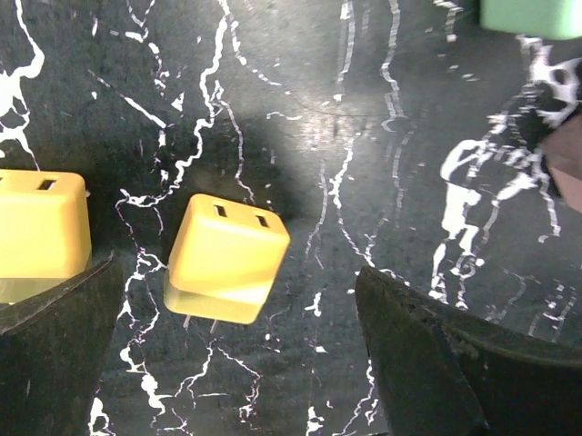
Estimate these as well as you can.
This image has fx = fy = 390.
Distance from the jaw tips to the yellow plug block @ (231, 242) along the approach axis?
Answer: 0.7 cm more.
